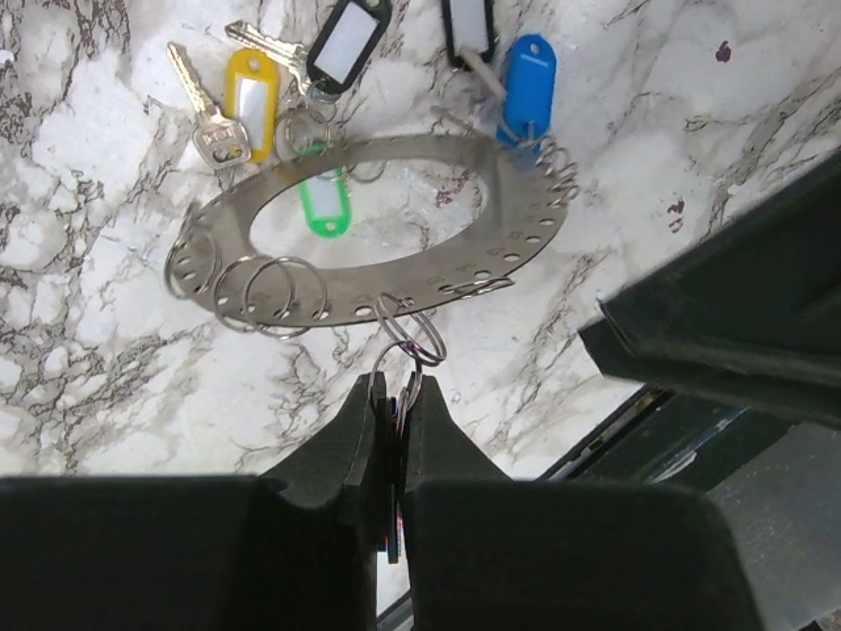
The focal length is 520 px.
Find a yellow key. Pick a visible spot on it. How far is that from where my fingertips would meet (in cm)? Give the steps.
Where the fingertips would meet: pixel (401, 387), depth ~ 14.9 cm
Yellow key: pixel (252, 79), depth ~ 22.4 cm
Ahead = object depth - fingertip depth = 22.4 - 14.9 = 7.5 cm
Right of the fingertips ~ -6.9 cm
Down from the fingertips ~ -12.5 cm
Total distance = sqrt(ahead**2 + right**2 + down**2) = sqrt(7.5**2 + (-6.9)**2 + (-12.5)**2) = 16.1 cm
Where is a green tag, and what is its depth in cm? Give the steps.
Position in the image: (325, 197)
Edge pixels: (320, 177), (334, 236)
Apparent size = sqrt((334 - 320)**2 + (236 - 177)**2) = 61 px
True size ~ 3.1 cm
Distance = focal length * true size / apparent size = 520 * 3.1 / 61 = 26.4 cm
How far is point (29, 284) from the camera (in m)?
0.26
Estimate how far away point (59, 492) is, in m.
0.03
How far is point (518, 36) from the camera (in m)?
0.23
